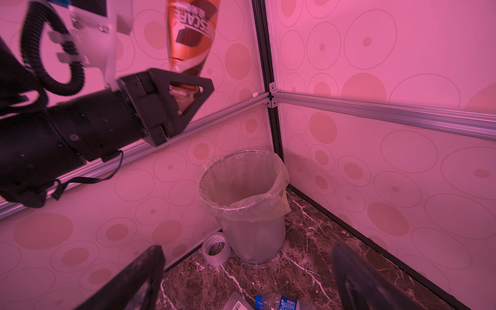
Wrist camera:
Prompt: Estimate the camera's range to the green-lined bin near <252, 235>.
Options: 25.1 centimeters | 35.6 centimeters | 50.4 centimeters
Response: 50.4 centimeters

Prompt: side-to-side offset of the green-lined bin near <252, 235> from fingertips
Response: 1.7 centimeters to the right

